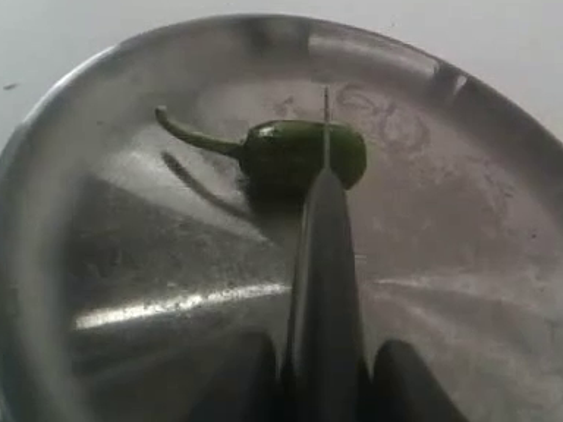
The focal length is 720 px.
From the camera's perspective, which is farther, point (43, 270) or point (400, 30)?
point (400, 30)

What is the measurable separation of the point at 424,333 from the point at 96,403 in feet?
0.379

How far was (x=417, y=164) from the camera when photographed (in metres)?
0.311

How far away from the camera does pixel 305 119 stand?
1.012 feet

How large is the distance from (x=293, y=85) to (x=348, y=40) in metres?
0.035

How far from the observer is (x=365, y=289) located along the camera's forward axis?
0.264 metres

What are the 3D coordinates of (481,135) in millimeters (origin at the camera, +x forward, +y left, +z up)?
(330, -93, 35)

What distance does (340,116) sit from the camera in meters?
0.315

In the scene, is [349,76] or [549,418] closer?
[549,418]

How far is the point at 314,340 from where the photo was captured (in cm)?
11.2

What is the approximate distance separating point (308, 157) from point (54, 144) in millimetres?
88

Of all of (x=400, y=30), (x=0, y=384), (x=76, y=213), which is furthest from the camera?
(x=400, y=30)

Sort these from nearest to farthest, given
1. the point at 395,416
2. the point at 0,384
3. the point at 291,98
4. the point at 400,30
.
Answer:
the point at 395,416, the point at 0,384, the point at 291,98, the point at 400,30

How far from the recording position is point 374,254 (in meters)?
0.276

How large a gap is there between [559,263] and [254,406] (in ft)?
0.788

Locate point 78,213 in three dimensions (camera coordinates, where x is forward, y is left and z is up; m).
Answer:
(0.248, 0.068, -0.001)

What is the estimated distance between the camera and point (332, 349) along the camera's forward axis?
0.110m

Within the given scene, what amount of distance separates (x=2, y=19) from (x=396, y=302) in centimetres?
19.6

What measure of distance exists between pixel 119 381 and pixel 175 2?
19.5 centimetres

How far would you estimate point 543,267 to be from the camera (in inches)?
11.62

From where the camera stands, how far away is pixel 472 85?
33.5 centimetres

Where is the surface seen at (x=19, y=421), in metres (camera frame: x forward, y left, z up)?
(0.202, 0.070, -0.057)

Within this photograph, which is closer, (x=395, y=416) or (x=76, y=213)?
(x=395, y=416)
